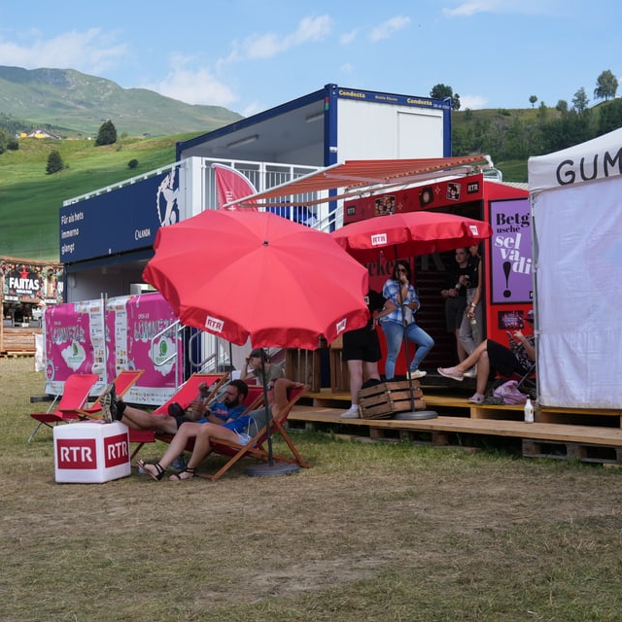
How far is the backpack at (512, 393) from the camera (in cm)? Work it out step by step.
Edge pixels: (492, 394), (526, 394)
Physical size ~ 33.2 cm
Size in pixels = 526 - 492 = 34 px
Focal length ~ 930 px
Depth = focal length * physical size / size in pixels = 930 * 33.2 / 34 = 908.1 cm
